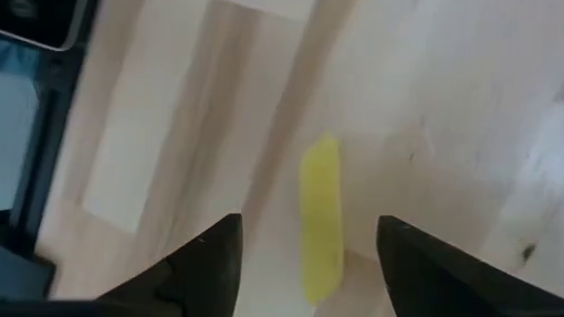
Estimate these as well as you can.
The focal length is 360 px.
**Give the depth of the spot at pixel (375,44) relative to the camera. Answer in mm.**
Roughly 133 millimeters from the viewpoint.

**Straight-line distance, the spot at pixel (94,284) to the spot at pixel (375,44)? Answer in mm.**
Close to 168 millimeters.

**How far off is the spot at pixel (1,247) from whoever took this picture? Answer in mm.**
Around 178 millimeters.

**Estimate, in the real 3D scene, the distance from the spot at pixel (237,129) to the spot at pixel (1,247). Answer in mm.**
Best guess: 140 millimeters.

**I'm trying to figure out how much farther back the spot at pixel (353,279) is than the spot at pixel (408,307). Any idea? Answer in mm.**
Close to 53 millimeters.

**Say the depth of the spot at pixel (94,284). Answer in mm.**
Roughly 173 millimeters.

